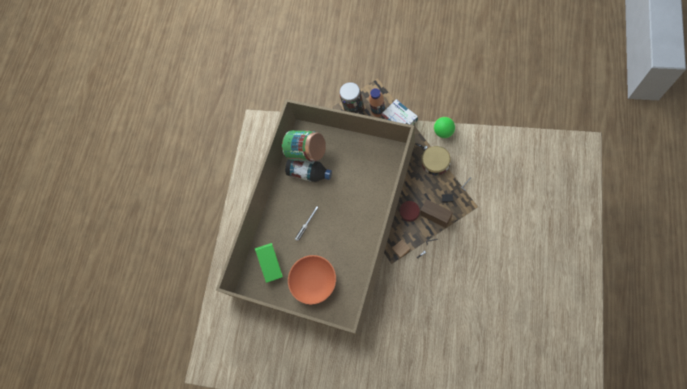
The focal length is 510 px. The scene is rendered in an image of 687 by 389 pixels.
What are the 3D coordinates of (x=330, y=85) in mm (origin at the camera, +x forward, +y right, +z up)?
(2387, -63, 511)

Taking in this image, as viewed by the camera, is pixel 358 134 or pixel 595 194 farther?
pixel 358 134

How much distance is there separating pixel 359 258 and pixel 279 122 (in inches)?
18.39

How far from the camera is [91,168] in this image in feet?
7.983

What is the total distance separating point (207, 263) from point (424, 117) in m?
1.145

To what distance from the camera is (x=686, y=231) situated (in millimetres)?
1952

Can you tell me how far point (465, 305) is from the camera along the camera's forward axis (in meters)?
1.396

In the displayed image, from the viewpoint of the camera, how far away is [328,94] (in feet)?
7.784

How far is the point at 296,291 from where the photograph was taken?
4.766ft

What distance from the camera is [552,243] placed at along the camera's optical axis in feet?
4.644

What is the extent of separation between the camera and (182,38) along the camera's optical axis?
2.601 metres

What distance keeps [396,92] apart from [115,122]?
137.7 cm

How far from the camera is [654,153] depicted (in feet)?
6.774

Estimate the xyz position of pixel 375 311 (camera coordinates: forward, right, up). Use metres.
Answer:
(1.427, 0.090, -0.328)

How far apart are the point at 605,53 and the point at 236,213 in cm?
175.7

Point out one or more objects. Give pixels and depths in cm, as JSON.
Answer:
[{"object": "box", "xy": [399, 113], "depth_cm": 157.7}, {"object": "block", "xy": [401, 249], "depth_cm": 145.1}]

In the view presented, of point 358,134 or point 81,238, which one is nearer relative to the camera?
point 358,134

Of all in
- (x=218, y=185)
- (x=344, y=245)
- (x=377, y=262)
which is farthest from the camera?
(x=218, y=185)
